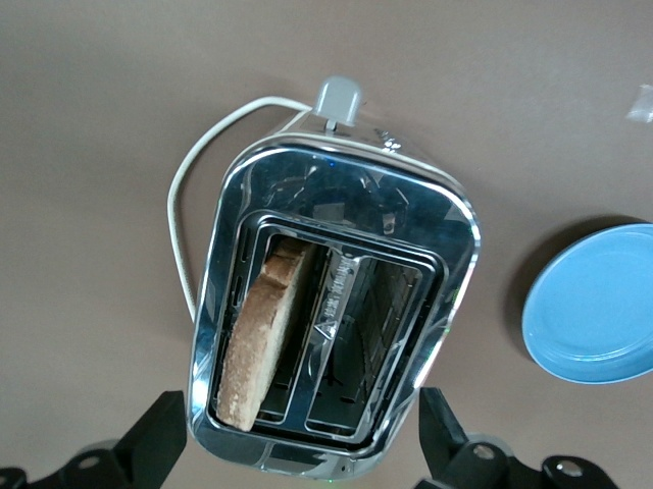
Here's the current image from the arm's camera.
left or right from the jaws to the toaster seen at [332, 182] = right
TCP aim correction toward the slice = left by 2.6 centimetres, up by 1.3 centimetres
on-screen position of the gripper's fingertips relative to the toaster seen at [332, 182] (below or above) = below
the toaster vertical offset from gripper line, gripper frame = up by 9.3 centimetres
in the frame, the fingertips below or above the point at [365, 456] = above
